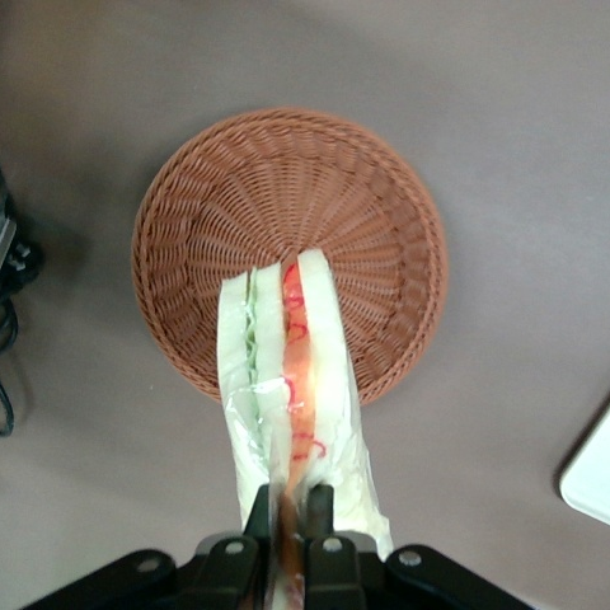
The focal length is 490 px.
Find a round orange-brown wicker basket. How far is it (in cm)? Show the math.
Pixel: (275, 183)
Edge pixels: (132, 249), (446, 260)
Span in pixels = √((446 − 132)² + (260 − 249)²) = 314 px
Actual span ≈ 28.9 cm
Distance = focal length × actual span / span in pixels = 490 × 28.9 / 314 = 45.1 cm
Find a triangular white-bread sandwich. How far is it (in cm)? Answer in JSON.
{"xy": [252, 331], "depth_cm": 18.1}
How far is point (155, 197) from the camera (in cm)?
44.0
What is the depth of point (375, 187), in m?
0.469
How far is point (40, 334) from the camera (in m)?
0.530
